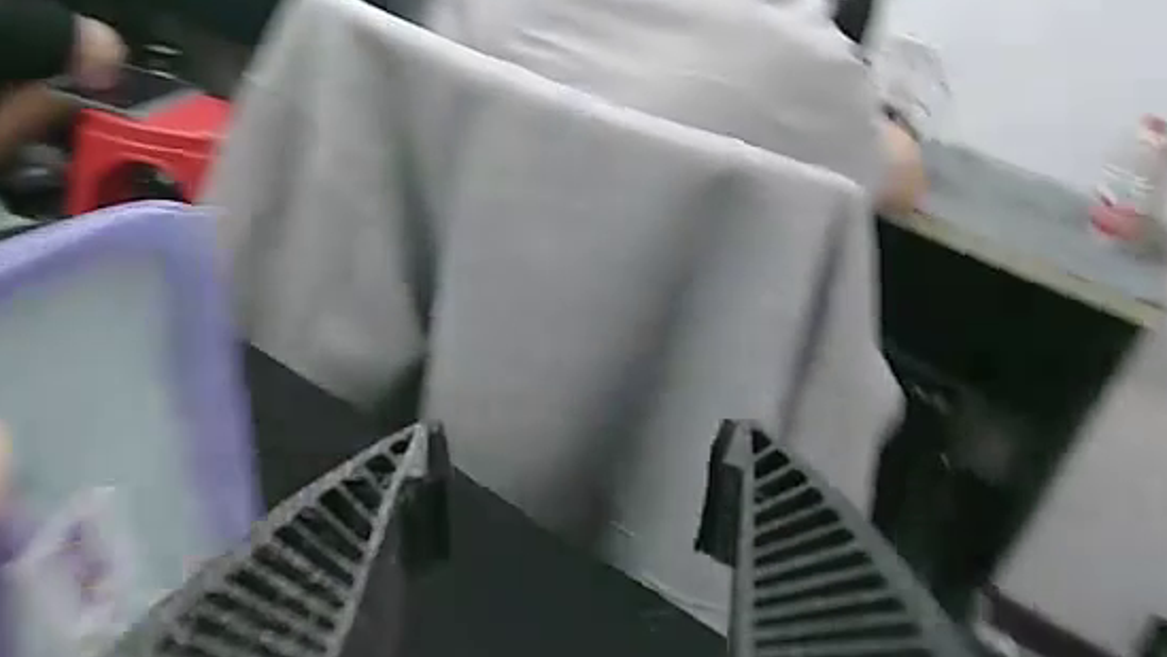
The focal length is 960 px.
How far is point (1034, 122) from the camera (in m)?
1.902
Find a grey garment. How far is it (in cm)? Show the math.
Pixel: (604, 281)
Edge pixels: (207, 194), (880, 438)
Size in the image = √((880 - 207)² + (438 - 194)²) = 716 px
True size ≈ 57.9 cm
Depth = focal length × true size / size in the image = 960 × 57.9 / 716 = 77.6 cm
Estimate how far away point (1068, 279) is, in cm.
141.9
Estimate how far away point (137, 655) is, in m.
0.089
